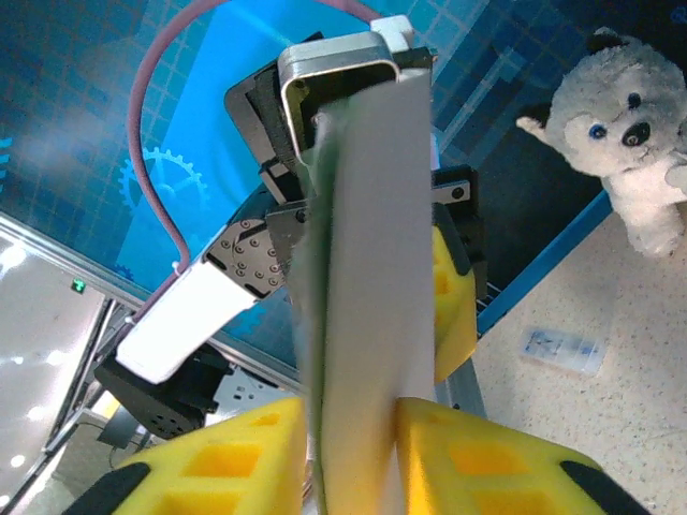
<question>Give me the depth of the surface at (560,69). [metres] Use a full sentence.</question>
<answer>Along the camera's viewing axis, the surface at (560,69) is 0.557 m out.</answer>
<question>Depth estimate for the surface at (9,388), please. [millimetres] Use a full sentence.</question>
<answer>The distance from the camera to the surface at (9,388) is 3294 mm.</answer>
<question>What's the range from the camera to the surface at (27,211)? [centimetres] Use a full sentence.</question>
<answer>The estimated depth of the surface at (27,211) from the camera is 73.4 cm.</answer>
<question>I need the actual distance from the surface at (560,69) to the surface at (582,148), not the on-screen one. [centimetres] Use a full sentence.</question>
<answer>The surface at (560,69) and the surface at (582,148) sit about 23.3 cm from each other.</answer>
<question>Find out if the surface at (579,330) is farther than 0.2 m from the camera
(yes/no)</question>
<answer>Yes.</answer>
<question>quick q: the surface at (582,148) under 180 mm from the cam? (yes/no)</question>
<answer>No.</answer>
